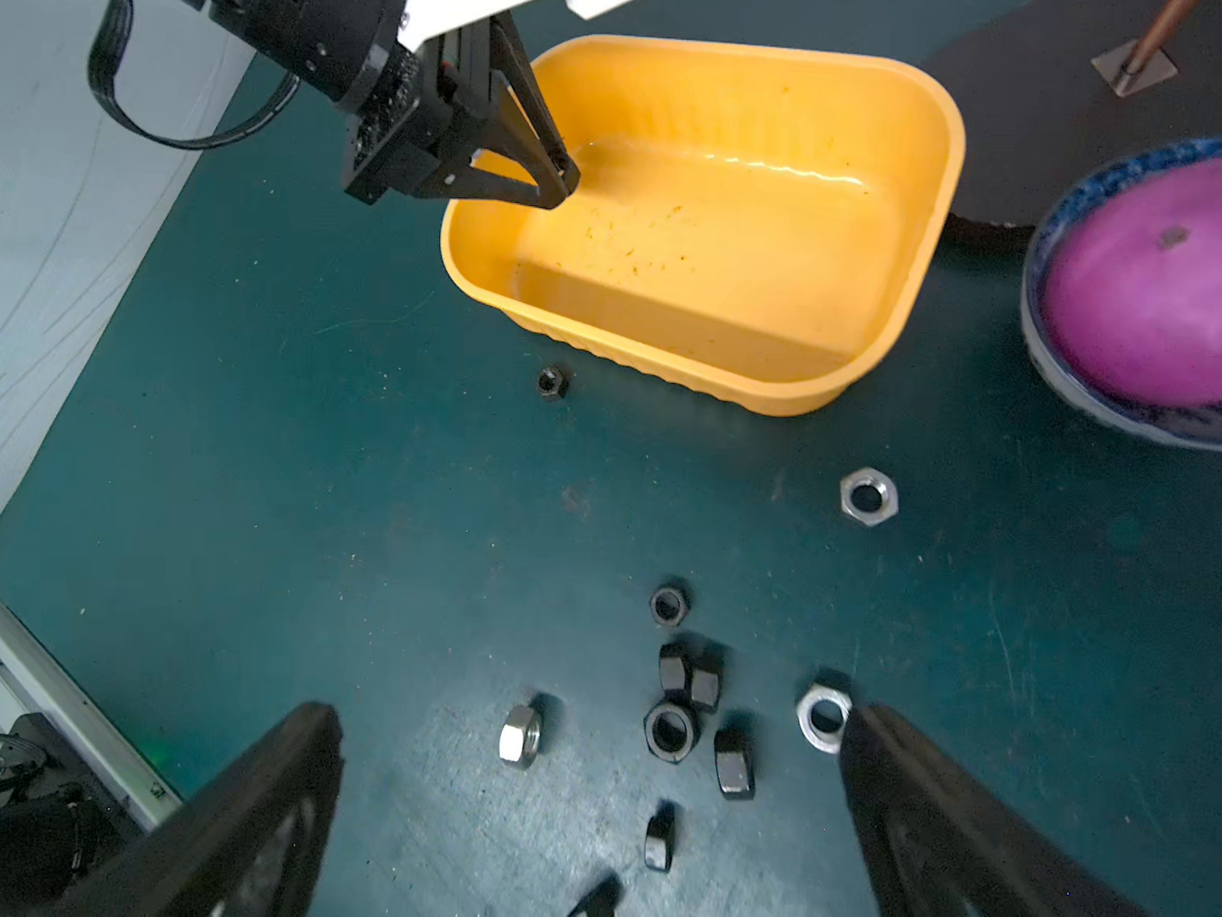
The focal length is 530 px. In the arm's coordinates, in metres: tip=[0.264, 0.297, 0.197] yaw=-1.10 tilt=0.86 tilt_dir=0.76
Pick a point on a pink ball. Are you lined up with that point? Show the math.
Pink ball: pixel (1176, 307)
Going straight down, the gripper lands at: (692, 681)
Offset right in the picture ≈ 0.179 m
Offset up in the picture ≈ 0.118 m
Picture right, in the arm's axes = (cos(yaw), sin(yaw)) = (cos(-1.10), sin(-1.10)) = (0.454, -0.891)
Picture up, in the arm's axes = (-sin(yaw), cos(yaw)) = (0.891, 0.454)
Move = offset right * picture right + offset up * picture up = 0.179 * (0.454, -0.891) + 0.118 * (0.891, 0.454) = (0.186, -0.106) m
Goal = tip + move = (0.264, 0.297) + (0.186, -0.106) = (0.450, 0.191) m
Distance to move = sqrt(0.186^2 + (-0.106)^2) = 0.214 m
Lined up (within 0.02 m)? 0.214 >= 0.02, so no
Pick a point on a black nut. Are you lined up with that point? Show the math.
Black nut: pixel (733, 749)
Going straight down, the gripper lands at: (692, 681)
Offset right in the picture ≈ 0.016 m
Offset up in the picture ≈ -0.026 m
Picture right, in the arm's axes = (cos(yaw), sin(yaw)) = (cos(-1.10), sin(-1.10)) = (0.454, -0.891)
Picture up, in the arm's axes = (-sin(yaw), cos(yaw)) = (0.891, 0.454)
Move = offset right * picture right + offset up * picture up = 0.016 * (0.454, -0.891) + (-0.026) * (0.891, 0.454) = (-0.016, -0.026) m
Goal = tip + move = (0.264, 0.297) + (-0.016, -0.026) = (0.248, 0.271) m
Distance to move = sqrt((-0.016)^2 + (-0.026)^2) = 0.031 m
Lined up (within 0.02 m)? 0.031 >= 0.02, so no
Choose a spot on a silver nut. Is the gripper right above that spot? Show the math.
Silver nut: pixel (869, 492)
Going straight down, the gripper lands at: (692, 681)
Offset right in the picture ≈ 0.090 m
Offset up in the picture ≈ 0.081 m
Picture right, in the arm's axes = (cos(yaw), sin(yaw)) = (cos(-1.10), sin(-1.10)) = (0.454, -0.891)
Picture up, in the arm's axes = (-sin(yaw), cos(yaw)) = (0.891, 0.454)
Move = offset right * picture right + offset up * picture up = 0.090 * (0.454, -0.891) + 0.081 * (0.891, 0.454) = (0.113, -0.043) m
Goal = tip + move = (0.264, 0.297) + (0.113, -0.043) = (0.377, 0.254) m
Distance to move = sqrt(0.113^2 + (-0.043)^2) = 0.121 m
Lined up (within 0.02 m)? 0.121 >= 0.02, so no
